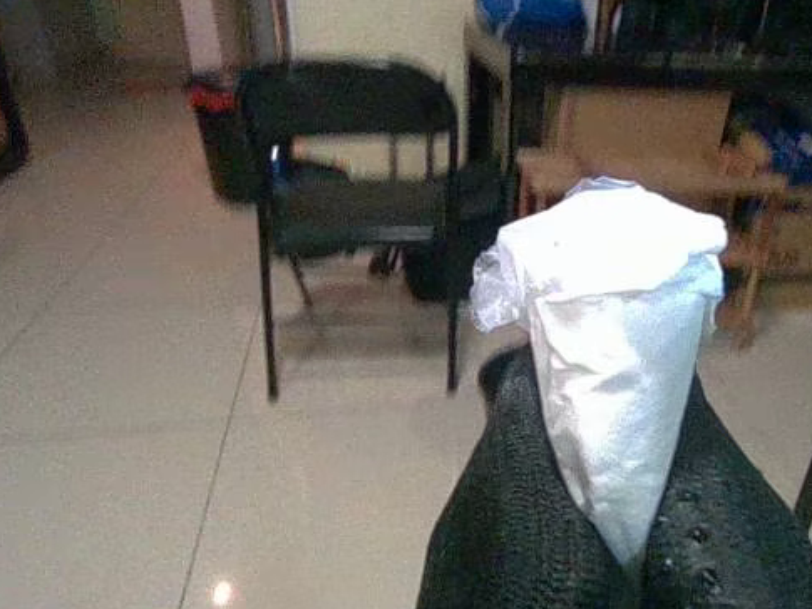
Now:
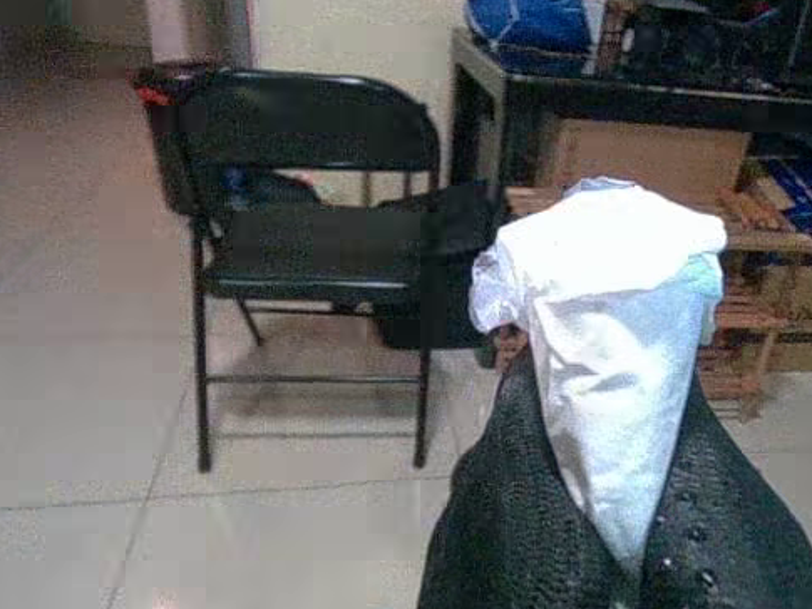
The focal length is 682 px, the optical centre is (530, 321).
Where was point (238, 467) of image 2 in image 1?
[300, 397]
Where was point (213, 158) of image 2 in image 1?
[272, 134]
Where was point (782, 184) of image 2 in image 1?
[765, 136]
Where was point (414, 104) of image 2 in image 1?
[434, 84]
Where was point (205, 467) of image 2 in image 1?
[273, 397]
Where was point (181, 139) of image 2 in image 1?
[247, 120]
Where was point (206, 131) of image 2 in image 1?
[267, 112]
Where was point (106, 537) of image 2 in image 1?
[200, 451]
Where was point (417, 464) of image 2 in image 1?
[450, 392]
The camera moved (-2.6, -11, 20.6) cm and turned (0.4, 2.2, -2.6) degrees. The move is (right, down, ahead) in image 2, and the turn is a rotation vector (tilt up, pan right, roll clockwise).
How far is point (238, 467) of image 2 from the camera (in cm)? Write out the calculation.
Match in image 1: (300, 397)
Lens distortion: small
Corrected for the turn = (300, 397) rotated by (-0.4, -2.2, 2.6) degrees = (267, 392)
Disparity in y = 392 - 467 = -75 px
Pixels from centre = 392 - 321 = 71 px
Depth = (focal length * move down - pixels from centre * move ahead) / disparity = (682 * (-11) - 71 * 20.6) / (-75) = (-7502 - 1462.6) / (-75) = -8964.6 / (-75) = 119.5 cm
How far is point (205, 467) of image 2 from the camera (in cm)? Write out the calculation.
Match in image 1: (273, 397)
Lens distortion: small
Corrected for the turn = (273, 397) rotated by (-0.4, -2.2, 2.6) degrees = (239, 391)
Disparity in y = 391 - 467 = -76 px
Pixels from centre = 391 - 321 = 70 px
Depth = (focal length * move down - pixels from centre * move ahead) / disparity = (682 * (-11) - 70 * 20.6) / (-76) = (-7502 - 1442) / (-76) = -8944 / (-76) = 117.7 cm
